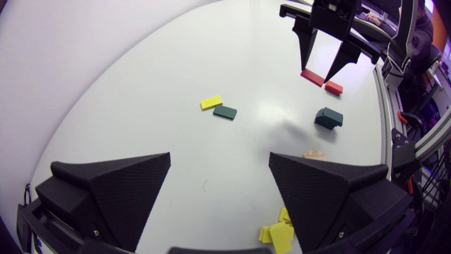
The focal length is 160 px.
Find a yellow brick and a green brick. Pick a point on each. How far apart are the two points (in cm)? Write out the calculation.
Yellow brick: at (212, 101), depth ≈ 32.5 cm
Green brick: at (223, 111), depth ≈ 30.7 cm
Offset in the image plane ≈ 3.0 cm
Depth offset = 32.5 - 30.7 = 1.8 cm
Straight-line distance = sqrt(offset in the image plane^2 + depth offset^2) = sqrt(3.0^2 + 1.8^2) = 3.5 cm
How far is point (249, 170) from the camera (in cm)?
24.3
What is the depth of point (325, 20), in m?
0.115
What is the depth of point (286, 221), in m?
0.182
